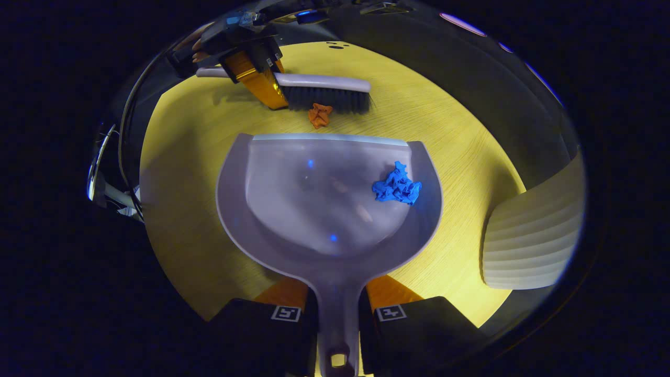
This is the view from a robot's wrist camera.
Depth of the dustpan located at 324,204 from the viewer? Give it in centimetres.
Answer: I'd estimate 17cm.
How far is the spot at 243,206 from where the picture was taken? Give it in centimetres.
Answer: Close to 15cm.
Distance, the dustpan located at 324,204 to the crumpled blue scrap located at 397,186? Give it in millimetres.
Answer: That's roughly 77mm.
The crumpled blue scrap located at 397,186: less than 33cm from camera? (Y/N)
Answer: Y
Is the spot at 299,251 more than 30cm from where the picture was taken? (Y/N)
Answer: N
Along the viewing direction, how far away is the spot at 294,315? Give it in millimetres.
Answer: Depth: 62mm.
